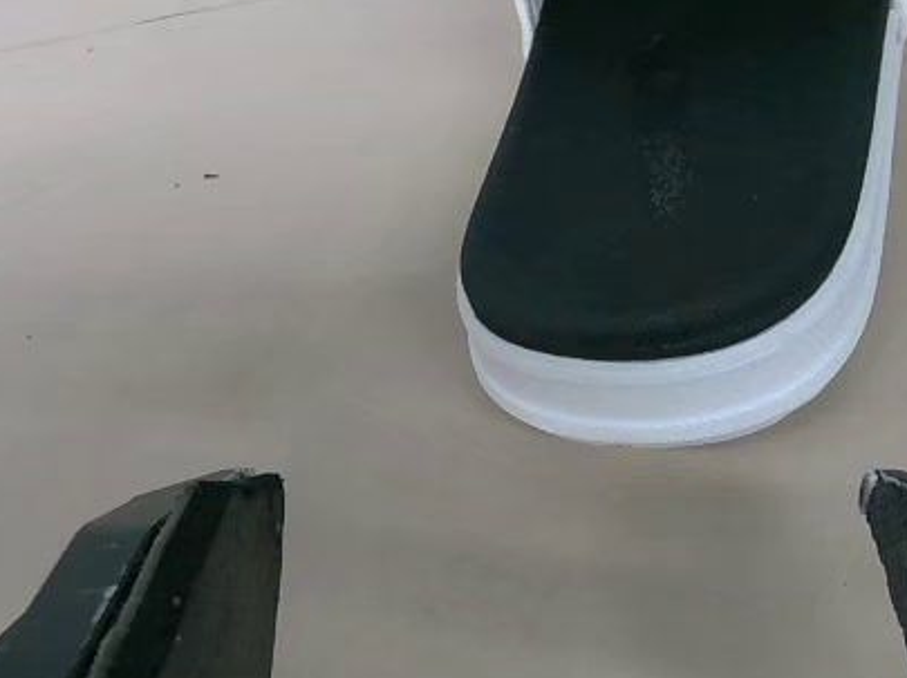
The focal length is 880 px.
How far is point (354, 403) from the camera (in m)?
0.170
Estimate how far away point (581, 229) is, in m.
0.160
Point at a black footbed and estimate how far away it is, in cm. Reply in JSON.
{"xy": [670, 195], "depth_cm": 15.7}
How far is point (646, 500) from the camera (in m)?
0.143
